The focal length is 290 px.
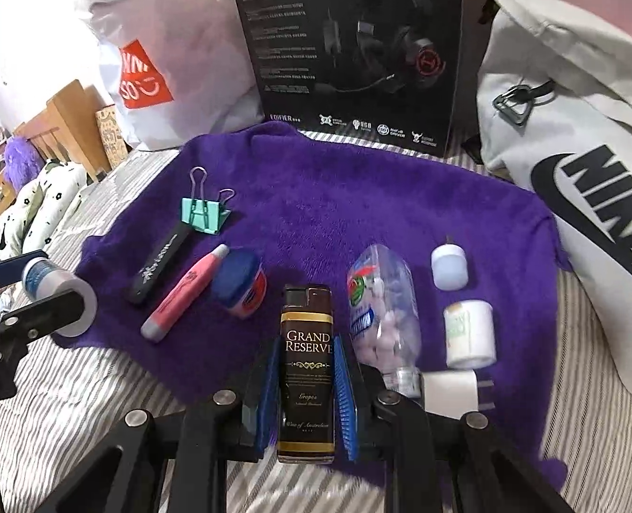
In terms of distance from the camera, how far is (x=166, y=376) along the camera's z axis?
0.510ft

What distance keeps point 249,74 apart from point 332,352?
0.310 meters

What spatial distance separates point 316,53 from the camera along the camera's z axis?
0.227m

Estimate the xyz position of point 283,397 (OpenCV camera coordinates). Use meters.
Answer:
(-0.013, 0.055, 0.104)

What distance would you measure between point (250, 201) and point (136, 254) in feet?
0.365

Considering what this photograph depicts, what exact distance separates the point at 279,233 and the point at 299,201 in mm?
37

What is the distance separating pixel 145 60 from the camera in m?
0.197

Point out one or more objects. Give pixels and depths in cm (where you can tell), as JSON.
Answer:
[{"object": "clear candy bottle", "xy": [383, 311]}, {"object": "brown Grand Reserve lighter", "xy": [306, 372], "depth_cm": 11.1}, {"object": "purple towel", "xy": [348, 197], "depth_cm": 23.3}, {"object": "small blue-lidded jar", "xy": [240, 287], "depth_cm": 15.8}]

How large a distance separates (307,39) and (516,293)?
0.896 ft

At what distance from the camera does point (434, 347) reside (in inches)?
6.12

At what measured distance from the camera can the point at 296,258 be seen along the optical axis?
204mm

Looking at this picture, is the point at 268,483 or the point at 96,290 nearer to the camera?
the point at 268,483

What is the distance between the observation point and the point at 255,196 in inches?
9.81

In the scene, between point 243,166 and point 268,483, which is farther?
point 243,166

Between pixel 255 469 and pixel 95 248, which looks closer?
pixel 255 469

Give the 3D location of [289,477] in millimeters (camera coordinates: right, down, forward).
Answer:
(-14, 121, 125)

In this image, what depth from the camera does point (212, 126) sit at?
0.307m

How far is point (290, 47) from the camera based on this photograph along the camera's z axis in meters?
0.230
